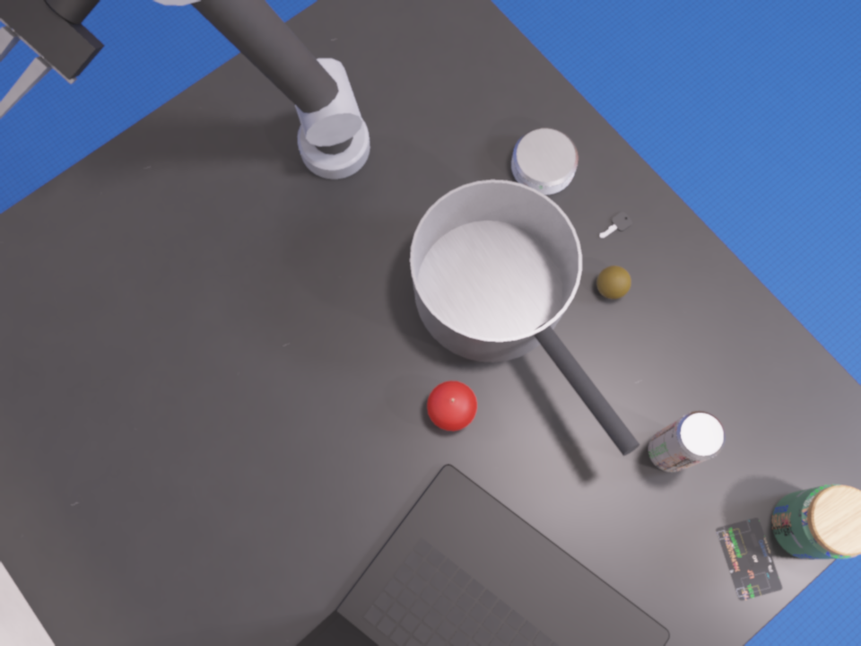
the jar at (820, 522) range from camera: 93.2 cm
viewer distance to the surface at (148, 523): 103.9 cm
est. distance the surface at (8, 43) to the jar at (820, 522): 96.3 cm
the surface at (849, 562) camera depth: 192.4 cm
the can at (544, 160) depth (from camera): 113.3 cm
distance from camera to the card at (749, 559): 102.8 cm
